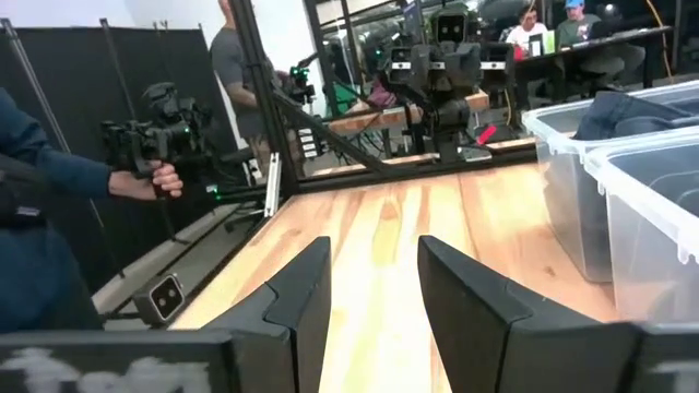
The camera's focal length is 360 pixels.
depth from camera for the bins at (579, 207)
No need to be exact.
Approximately 0.3 m

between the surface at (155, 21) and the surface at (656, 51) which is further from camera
The surface at (656, 51)

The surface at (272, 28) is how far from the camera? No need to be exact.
Approximately 3.2 m

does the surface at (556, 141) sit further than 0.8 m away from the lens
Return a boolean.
False

